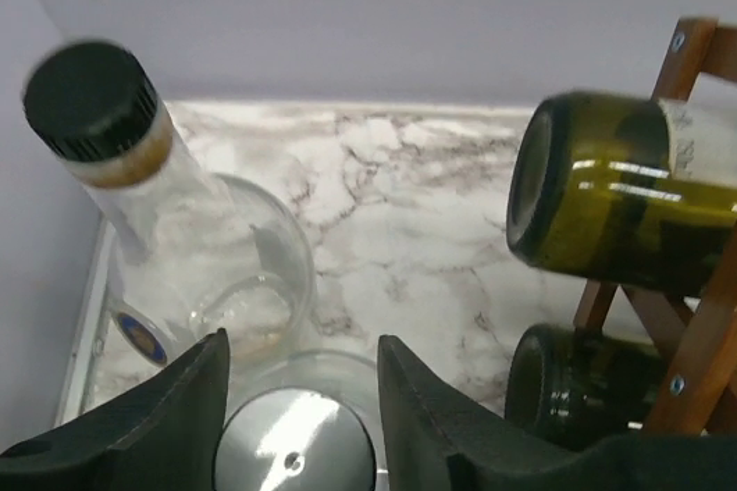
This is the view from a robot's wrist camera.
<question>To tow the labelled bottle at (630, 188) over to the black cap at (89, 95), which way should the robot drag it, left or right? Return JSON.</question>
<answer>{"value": "left"}</answer>
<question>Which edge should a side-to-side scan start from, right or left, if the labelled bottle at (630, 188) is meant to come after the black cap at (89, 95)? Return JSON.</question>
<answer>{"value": "left"}</answer>
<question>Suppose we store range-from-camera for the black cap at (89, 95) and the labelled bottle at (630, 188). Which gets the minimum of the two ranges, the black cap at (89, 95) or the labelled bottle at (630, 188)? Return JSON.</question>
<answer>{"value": "the black cap"}</answer>
